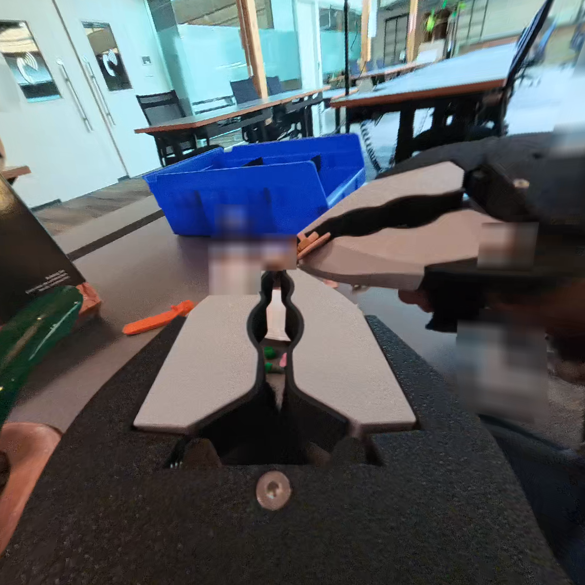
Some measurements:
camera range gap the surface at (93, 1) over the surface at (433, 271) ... 361.1 centimetres.
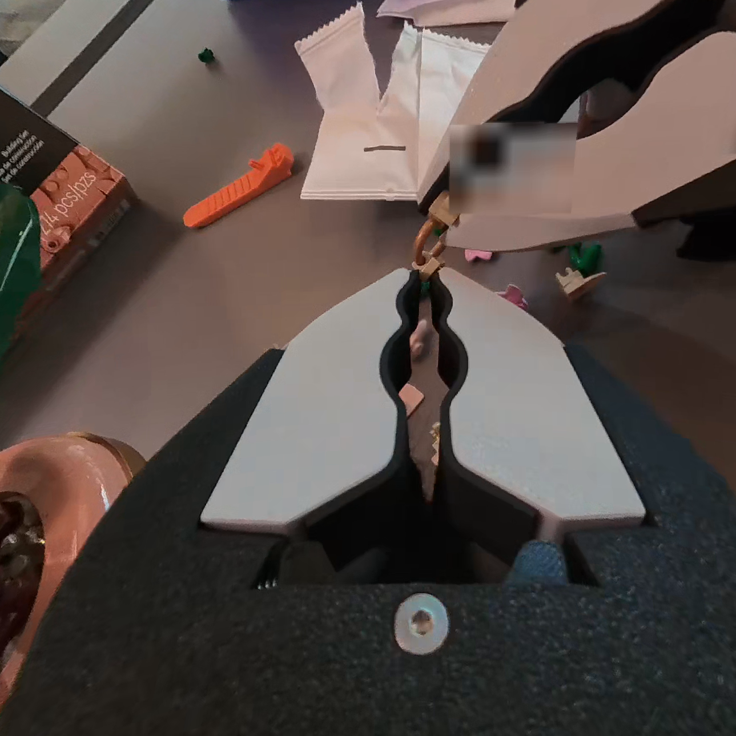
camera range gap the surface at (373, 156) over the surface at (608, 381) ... 11.0 centimetres.
